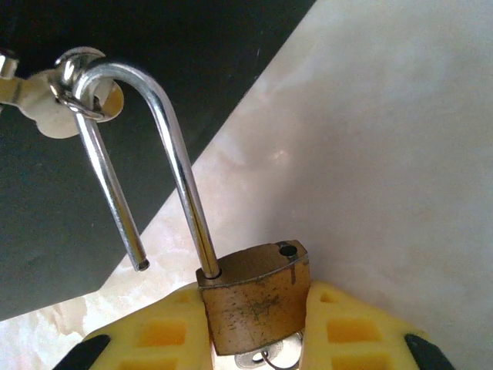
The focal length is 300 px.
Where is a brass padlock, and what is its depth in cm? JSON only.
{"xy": [256, 301], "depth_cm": 7.6}
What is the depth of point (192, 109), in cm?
9.9
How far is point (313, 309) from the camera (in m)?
0.07
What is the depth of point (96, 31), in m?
0.07
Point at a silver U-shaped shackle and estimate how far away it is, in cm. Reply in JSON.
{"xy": [102, 68], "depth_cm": 6.3}
